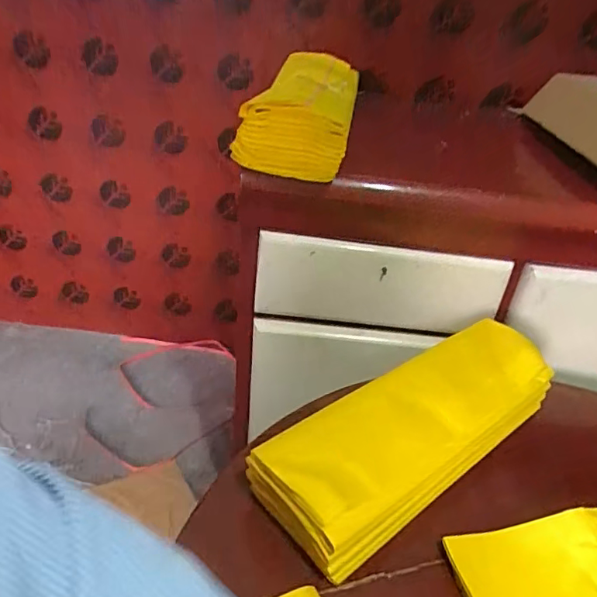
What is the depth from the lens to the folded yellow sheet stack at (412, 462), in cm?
53.9
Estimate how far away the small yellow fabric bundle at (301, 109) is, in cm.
69.9
